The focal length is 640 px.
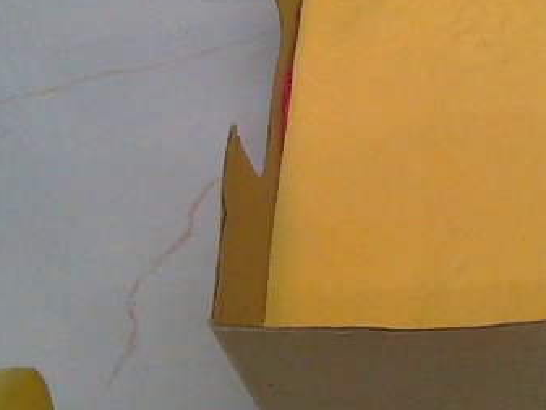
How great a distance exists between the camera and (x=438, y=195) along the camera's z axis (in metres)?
0.185

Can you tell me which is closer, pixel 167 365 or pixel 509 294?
pixel 509 294

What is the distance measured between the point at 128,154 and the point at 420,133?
0.363ft

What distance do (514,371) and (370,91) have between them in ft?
0.398

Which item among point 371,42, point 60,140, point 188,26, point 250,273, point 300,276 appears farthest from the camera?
point 188,26

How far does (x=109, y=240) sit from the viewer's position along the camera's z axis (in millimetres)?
221

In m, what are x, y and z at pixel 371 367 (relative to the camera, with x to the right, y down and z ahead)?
(0.019, 0.031, 0.124)

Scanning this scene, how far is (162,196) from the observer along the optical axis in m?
0.228

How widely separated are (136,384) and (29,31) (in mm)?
205

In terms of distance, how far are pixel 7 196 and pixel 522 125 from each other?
184mm

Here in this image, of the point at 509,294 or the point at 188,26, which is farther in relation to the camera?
the point at 188,26

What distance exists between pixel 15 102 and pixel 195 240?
123mm

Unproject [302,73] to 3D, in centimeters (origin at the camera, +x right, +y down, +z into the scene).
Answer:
(1.1, -4.8, 22.9)

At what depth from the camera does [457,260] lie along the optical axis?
171mm

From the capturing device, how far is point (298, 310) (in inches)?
6.71

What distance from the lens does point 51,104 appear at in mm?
277

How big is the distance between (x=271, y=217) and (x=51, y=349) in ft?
0.247

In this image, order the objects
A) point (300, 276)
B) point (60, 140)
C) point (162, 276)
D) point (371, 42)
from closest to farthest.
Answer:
point (300, 276)
point (162, 276)
point (371, 42)
point (60, 140)

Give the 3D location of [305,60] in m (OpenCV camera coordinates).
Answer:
(0.012, -0.053, 0.234)

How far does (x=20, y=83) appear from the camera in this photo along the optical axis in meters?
0.292

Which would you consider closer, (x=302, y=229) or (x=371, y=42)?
(x=302, y=229)

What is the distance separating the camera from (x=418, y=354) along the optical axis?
0.387 ft

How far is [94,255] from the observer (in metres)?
0.218
